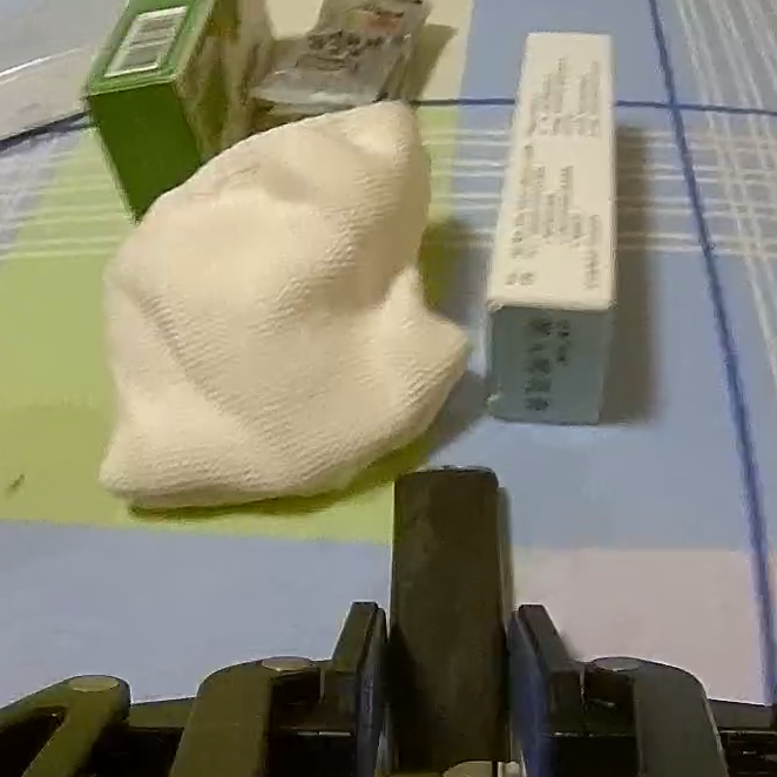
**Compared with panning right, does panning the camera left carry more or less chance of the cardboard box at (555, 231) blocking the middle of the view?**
less

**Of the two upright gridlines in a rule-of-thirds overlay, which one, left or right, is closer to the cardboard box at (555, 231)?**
right

